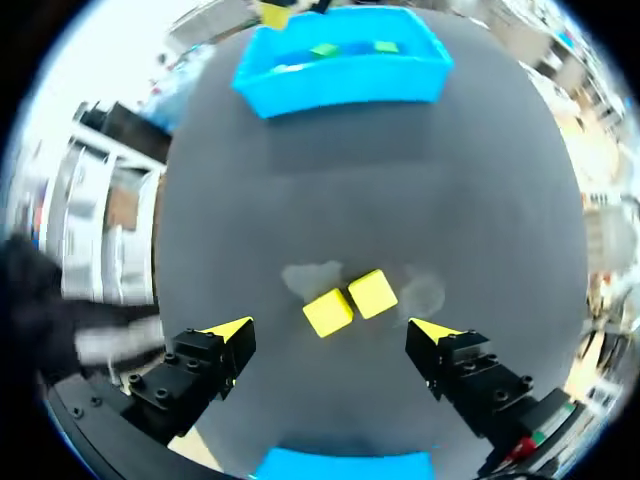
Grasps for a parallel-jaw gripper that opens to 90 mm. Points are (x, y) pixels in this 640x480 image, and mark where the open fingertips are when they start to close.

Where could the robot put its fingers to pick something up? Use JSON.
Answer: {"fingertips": [[312, 282], [346, 336]]}

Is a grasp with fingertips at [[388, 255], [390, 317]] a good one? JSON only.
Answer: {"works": true}

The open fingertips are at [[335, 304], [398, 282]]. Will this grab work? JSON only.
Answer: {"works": false, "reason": "blocked"}

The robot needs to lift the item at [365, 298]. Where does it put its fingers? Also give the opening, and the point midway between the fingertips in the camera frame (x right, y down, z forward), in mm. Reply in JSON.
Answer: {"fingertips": [[359, 269], [384, 312]], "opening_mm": 46, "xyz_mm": [38, 42, 184]}

